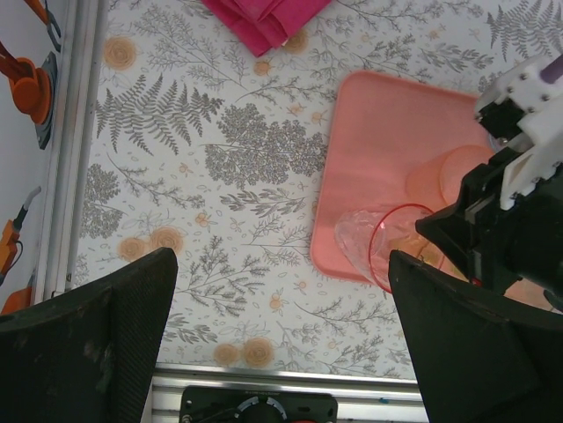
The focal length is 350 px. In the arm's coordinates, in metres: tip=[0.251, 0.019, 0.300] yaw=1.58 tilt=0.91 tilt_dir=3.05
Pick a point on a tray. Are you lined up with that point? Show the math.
Tray: at (387, 150)
Going straight down, the gripper lands at: (255, 235)
Error right in the image ≈ 0.174 m
Error up in the image ≈ 0.110 m
Image right, in the arm's axes = (cos(yaw), sin(yaw)) = (cos(1.58), sin(1.58)) = (-0.009, 1.000)
Image up, in the arm's axes = (-sin(yaw), cos(yaw)) = (-1.000, -0.009)
Move = error right × image right + error up × image up = 0.174 × (-0.009, 1.000) + 0.110 × (-1.000, -0.009) = (-0.112, 0.173) m
Goal = tip + move = (0.251, 0.019) + (-0.112, 0.173) = (0.139, 0.192) m
Distance to move = √((-0.112)² + 0.173²) = 0.206 m
Lined up (within 0.02 m)? 0.206 ≥ 0.02, so no
